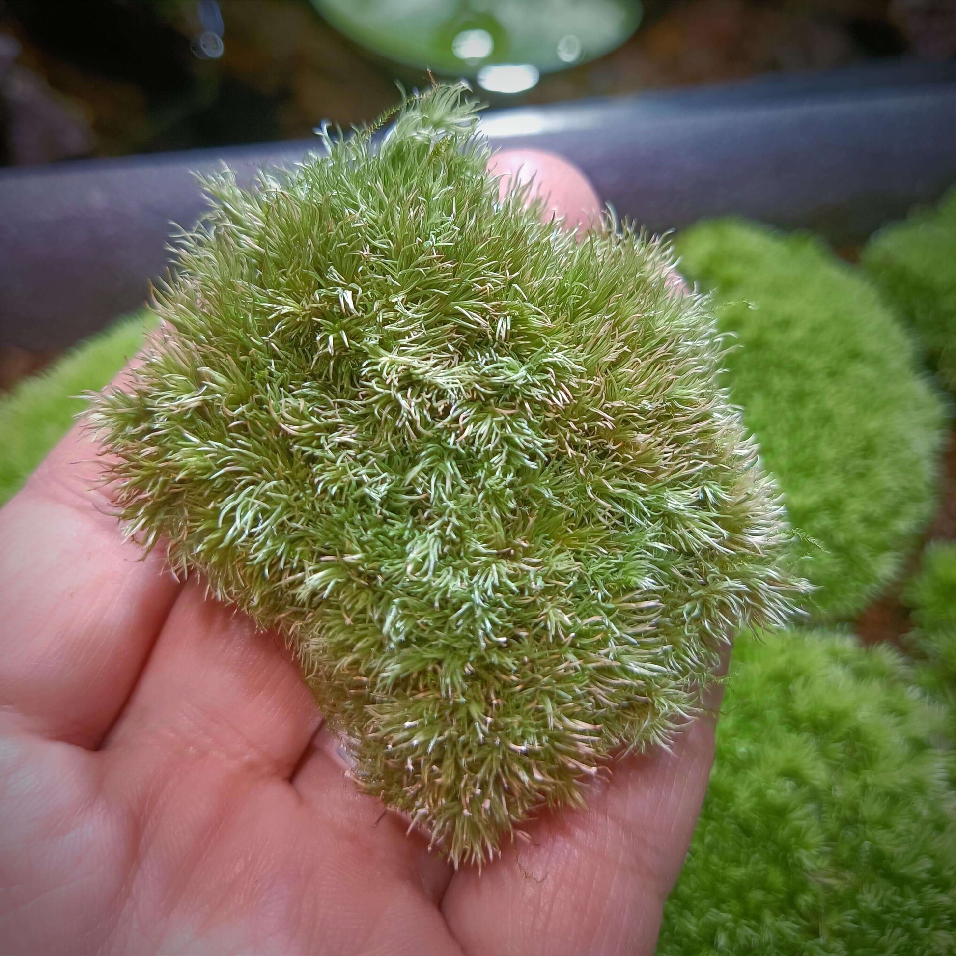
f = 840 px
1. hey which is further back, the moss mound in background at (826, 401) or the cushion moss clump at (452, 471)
moss mound in background
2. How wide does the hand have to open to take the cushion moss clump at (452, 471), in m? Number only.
0.075
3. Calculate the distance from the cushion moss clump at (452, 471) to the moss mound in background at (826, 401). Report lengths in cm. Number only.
8.1
